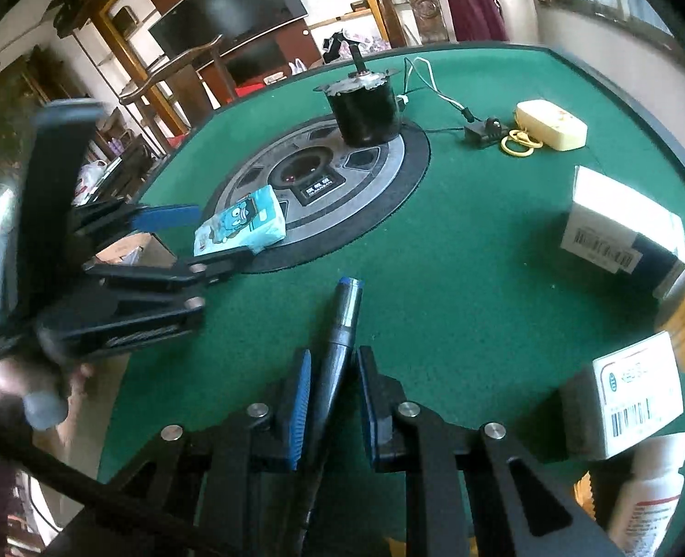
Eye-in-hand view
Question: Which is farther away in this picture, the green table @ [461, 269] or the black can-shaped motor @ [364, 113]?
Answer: black can-shaped motor

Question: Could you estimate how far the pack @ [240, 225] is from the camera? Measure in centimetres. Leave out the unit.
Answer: 18.9

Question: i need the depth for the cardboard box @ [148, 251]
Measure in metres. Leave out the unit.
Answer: 0.216

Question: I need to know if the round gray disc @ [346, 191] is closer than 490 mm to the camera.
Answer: yes

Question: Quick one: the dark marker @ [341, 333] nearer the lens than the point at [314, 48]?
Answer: yes

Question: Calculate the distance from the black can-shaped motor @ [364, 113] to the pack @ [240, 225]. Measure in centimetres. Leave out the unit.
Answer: 13.4

